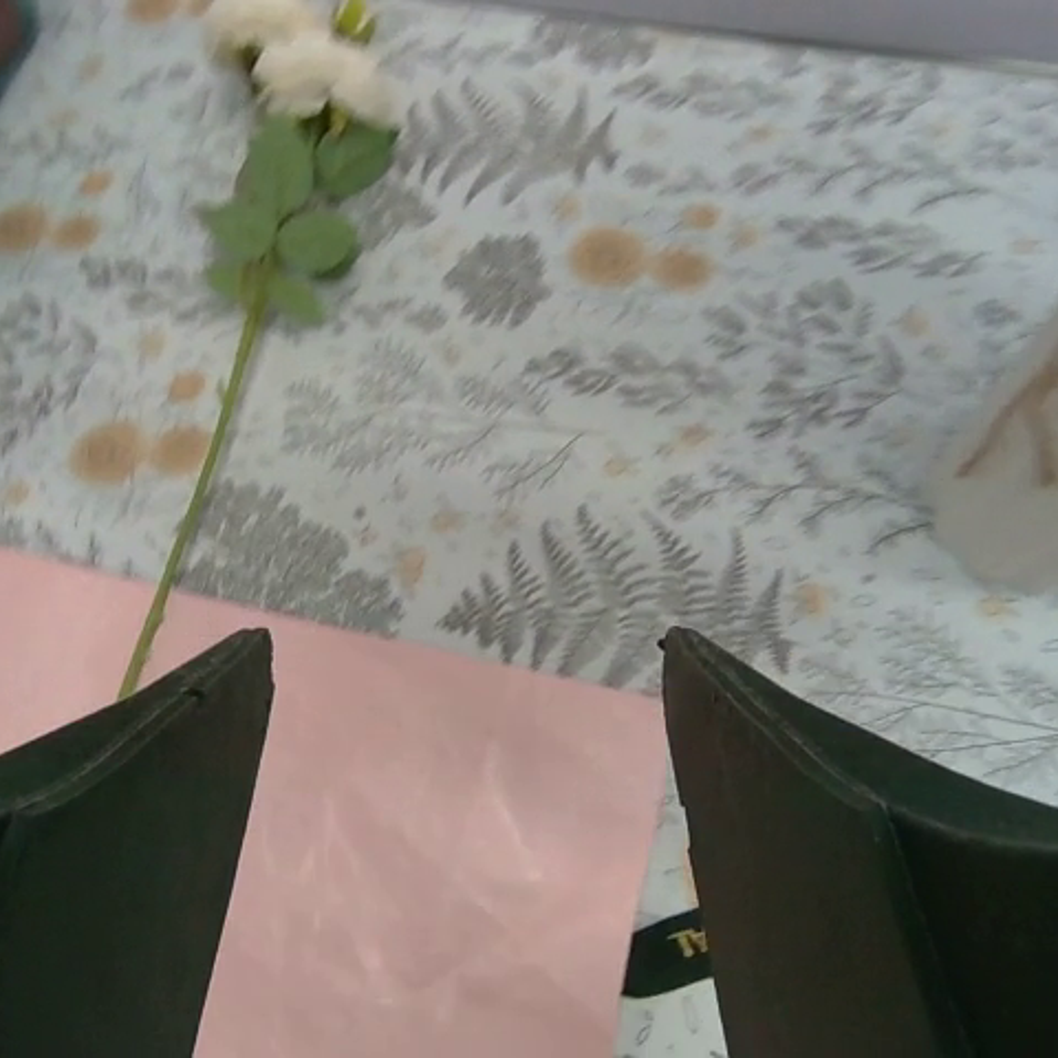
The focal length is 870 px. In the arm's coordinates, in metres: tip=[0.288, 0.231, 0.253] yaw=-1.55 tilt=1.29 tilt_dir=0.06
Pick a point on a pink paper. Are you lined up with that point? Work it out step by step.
Pink paper: pixel (455, 814)
Spot straight below the gripper: (536, 807)
Error right in the image ≈ -0.034 m
Error up in the image ≈ -0.001 m
Image right, in the arm's axes = (cos(yaw), sin(yaw)) = (cos(-1.55), sin(-1.55)) = (0.021, -1.000)
Image up, in the arm's axes = (-sin(yaw), cos(yaw)) = (1.000, 0.021)
Move = error right × image right + error up × image up = -0.034 × (0.021, -1.000) + (-0.001) × (1.000, 0.021) = (-0.002, 0.034) m
Target = tip + move = (0.288, 0.231) + (-0.002, 0.034) = (0.286, 0.265) m
Length of the move = √((-0.002)² + 0.034²) = 0.034 m
Lined up (within 0.02 m)? 0.034 ≥ 0.02, so no
